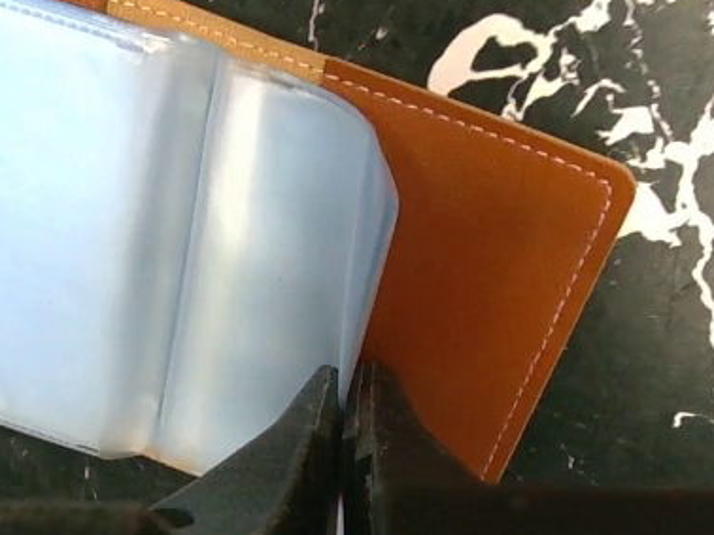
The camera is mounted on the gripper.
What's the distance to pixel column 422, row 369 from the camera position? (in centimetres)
14.9 centimetres.
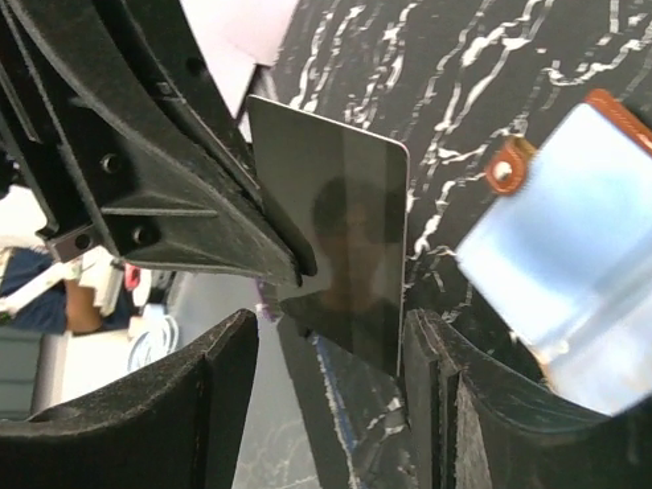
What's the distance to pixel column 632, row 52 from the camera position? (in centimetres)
22.3 centimetres.
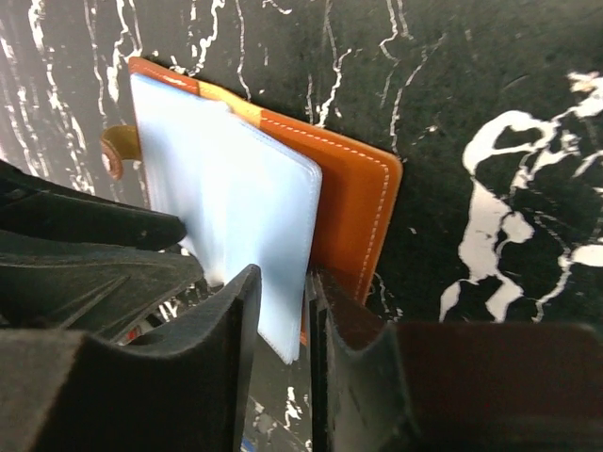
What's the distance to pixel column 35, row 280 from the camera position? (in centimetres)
14.0 centimetres.
